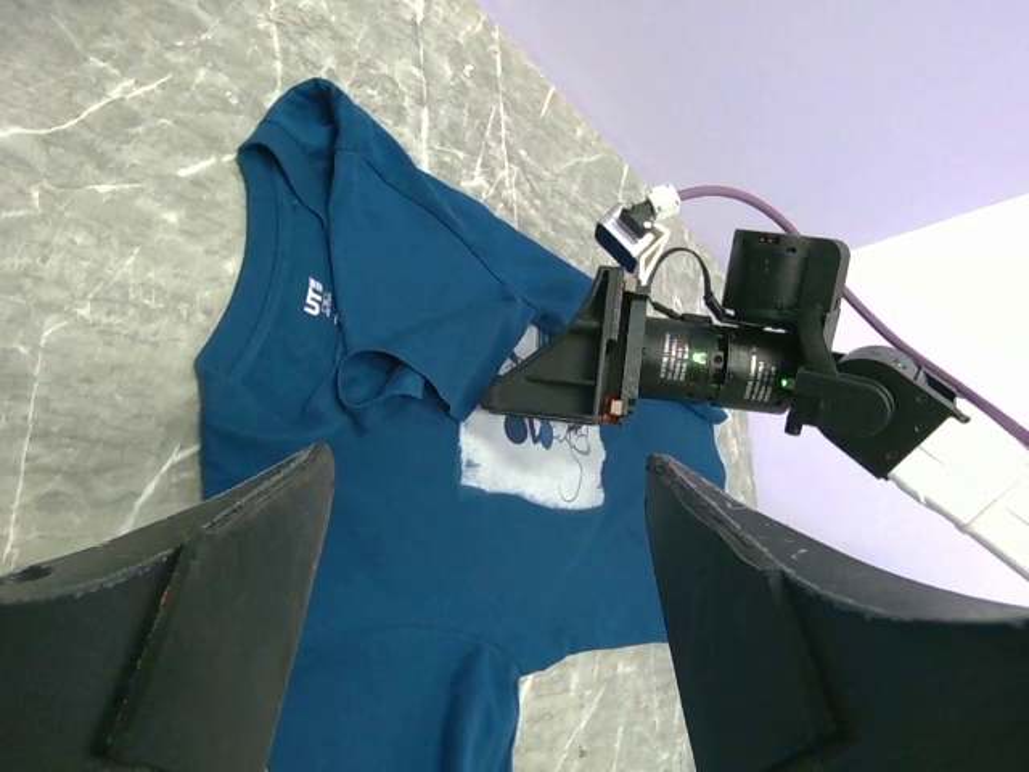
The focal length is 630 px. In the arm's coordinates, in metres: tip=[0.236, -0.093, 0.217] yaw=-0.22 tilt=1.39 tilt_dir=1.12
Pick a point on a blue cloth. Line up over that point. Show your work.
Blue cloth: pixel (487, 555)
Spot straight below the gripper: (133, 543)
Gap right in the image ≈ 0.224 m
Gap up in the image ≈ 0.021 m
Image right, in the arm's axes = (cos(yaw), sin(yaw)) = (cos(-0.22), sin(-0.22)) = (0.976, -0.218)
Image up, in the arm's axes = (-sin(yaw), cos(yaw)) = (0.218, 0.976)
Move = gap right · image right + gap up · image up = 0.224 · (0.976, -0.218) + 0.021 · (0.218, 0.976) = (0.223, -0.028) m
Goal = tip + move = (0.236, -0.093) + (0.223, -0.028) = (0.459, -0.121) m
Length of the move = √(0.223² + (-0.028)²) = 0.225 m
Lined up to begin with (within 0.02 m)? 0.225 ≥ 0.02, so no
